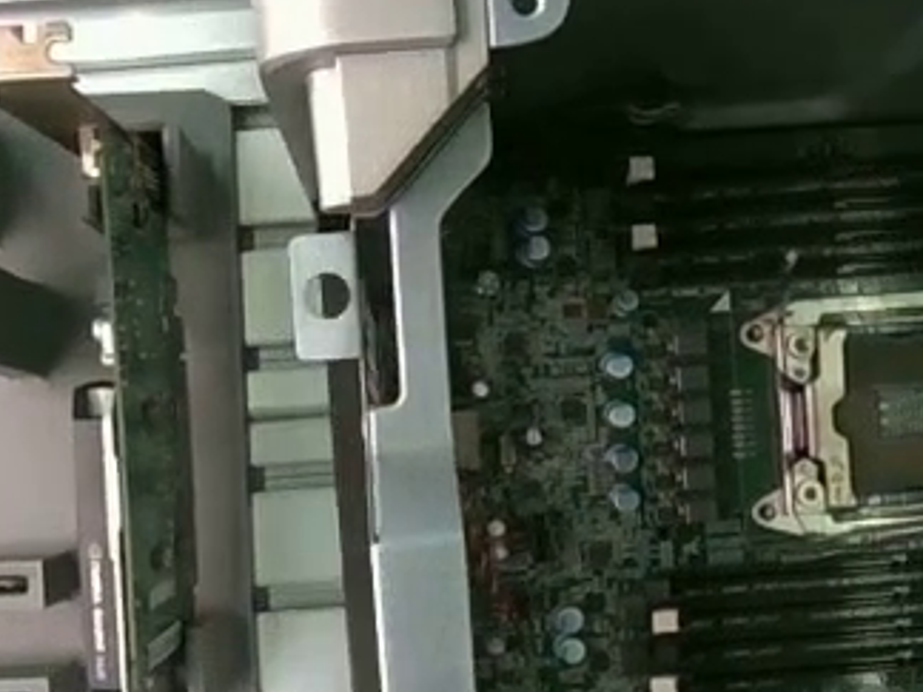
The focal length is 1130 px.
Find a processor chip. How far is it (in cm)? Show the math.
Pixel: (910, 420)
Edge pixels: (898, 296), (913, 523)
Size in pixels = sqrt((913 - 898)**2 + (523 - 296)**2) = 227 px
True size ~ 7.2 cm
Depth = focal length * true size / size in pixels = 1130 * 7.2 / 227 = 35.8 cm
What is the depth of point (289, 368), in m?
0.374
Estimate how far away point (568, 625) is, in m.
0.348
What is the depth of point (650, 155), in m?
0.341
